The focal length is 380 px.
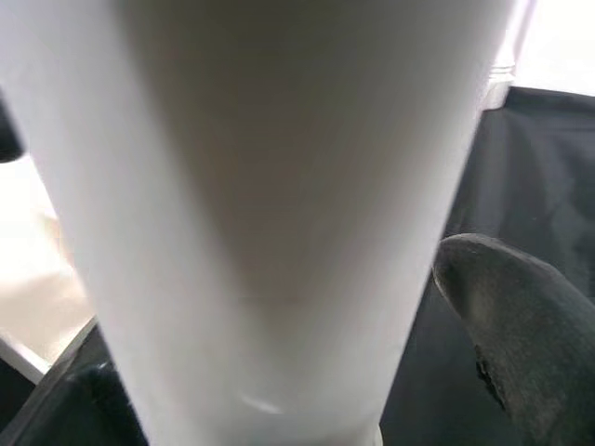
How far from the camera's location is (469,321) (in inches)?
3.24

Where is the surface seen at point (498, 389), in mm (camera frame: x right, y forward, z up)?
(39, 71, -33)

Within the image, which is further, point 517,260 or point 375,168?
point 517,260

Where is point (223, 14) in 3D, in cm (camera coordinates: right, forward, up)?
(-0.7, 3.5, 1.9)

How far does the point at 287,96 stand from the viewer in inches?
1.44

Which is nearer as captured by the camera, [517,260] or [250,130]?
[250,130]

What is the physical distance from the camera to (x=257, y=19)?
3.5 centimetres

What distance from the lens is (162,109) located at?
39 mm

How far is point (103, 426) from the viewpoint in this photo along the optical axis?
62mm

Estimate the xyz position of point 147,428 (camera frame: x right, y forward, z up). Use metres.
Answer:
(-0.026, 0.065, -0.037)

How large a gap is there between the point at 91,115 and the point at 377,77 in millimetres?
33

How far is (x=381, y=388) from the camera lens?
68mm

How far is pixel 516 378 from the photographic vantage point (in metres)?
0.07

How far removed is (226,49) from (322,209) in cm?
1.9

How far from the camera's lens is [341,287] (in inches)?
1.85

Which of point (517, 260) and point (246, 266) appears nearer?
point (246, 266)

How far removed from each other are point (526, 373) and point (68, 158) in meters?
0.08

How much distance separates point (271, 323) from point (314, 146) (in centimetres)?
2.4

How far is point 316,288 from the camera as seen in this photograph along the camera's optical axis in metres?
0.05

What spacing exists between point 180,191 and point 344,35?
0.077 ft

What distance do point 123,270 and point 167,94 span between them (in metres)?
0.02
